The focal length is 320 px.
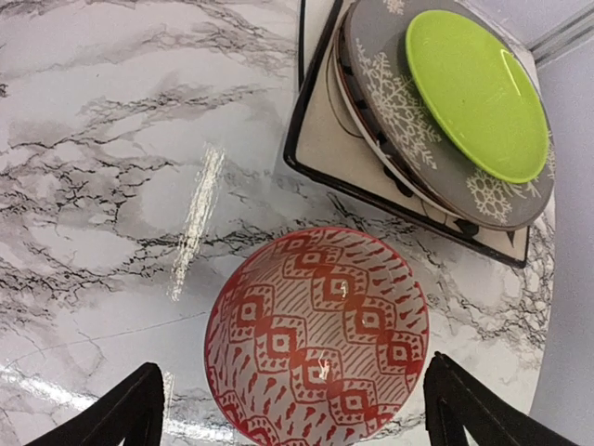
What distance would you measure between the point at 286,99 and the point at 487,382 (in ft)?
0.987

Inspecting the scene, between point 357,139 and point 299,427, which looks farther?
point 357,139

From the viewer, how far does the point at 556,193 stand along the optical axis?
1.024 ft

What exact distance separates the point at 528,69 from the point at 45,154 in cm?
56.0

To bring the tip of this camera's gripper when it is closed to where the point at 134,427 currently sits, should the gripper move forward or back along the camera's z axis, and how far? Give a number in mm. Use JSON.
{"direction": "back", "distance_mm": 17}

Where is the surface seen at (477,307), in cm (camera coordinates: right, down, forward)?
(16.3, 7.5, 23.8)

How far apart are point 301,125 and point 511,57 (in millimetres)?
215

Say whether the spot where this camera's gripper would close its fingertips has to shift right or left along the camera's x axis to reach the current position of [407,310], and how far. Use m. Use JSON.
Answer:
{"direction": "right", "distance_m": 0.065}

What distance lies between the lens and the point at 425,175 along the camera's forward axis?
0.167 meters

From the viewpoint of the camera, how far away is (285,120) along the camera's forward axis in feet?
0.702

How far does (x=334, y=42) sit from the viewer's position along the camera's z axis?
0.612 feet

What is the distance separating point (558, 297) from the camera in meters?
0.273

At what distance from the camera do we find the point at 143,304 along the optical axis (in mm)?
172

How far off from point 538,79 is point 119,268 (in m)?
0.607

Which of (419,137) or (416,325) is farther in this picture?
(419,137)

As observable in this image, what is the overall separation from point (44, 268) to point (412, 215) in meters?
0.228

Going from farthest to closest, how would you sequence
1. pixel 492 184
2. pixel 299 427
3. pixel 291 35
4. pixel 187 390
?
1. pixel 291 35
2. pixel 492 184
3. pixel 187 390
4. pixel 299 427

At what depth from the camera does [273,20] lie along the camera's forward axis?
226 mm

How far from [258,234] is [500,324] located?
239mm

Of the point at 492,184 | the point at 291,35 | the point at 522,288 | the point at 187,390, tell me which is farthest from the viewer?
the point at 522,288

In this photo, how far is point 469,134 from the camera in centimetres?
18.9

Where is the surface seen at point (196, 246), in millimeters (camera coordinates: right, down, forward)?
(-55, 15, 186)

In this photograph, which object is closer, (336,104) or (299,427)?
(299,427)

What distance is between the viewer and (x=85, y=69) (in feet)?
0.593

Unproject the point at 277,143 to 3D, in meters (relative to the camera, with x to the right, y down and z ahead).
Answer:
(-0.008, -0.051, 0.210)

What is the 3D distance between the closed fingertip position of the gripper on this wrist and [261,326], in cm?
8.5

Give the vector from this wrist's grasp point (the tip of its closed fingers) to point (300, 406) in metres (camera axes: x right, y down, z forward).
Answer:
(0.005, 0.053, 0.067)
